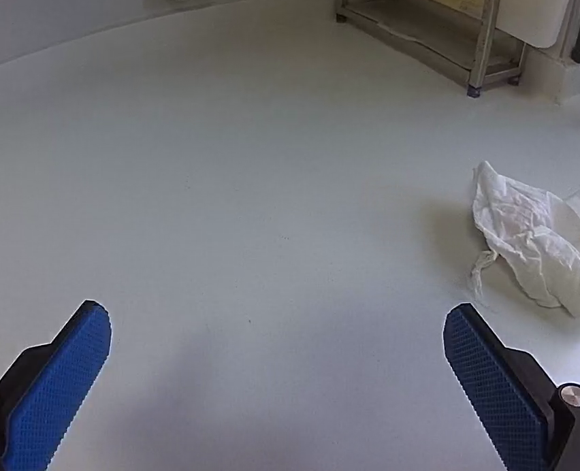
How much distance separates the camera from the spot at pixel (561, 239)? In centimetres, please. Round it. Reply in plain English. Roughly 19cm.
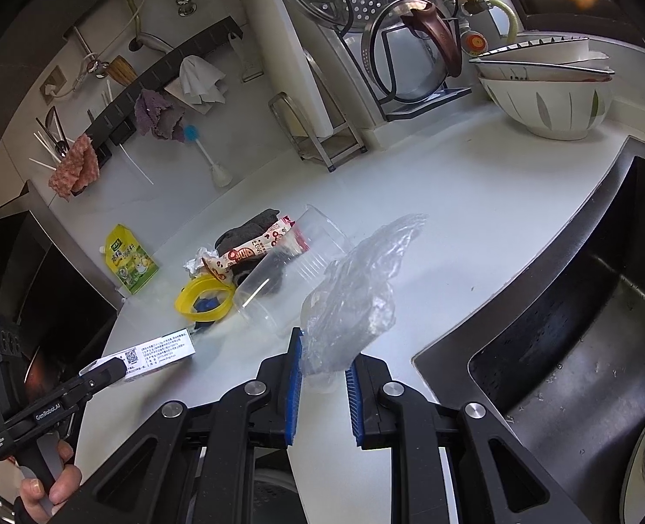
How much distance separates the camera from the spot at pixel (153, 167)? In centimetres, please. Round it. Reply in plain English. Roughly 54cm.
